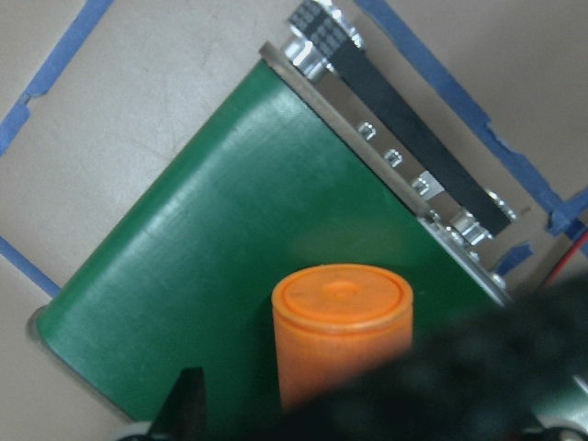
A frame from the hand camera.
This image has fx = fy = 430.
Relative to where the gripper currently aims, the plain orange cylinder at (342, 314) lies 0.2 centimetres to the right and 3.1 centimetres up.
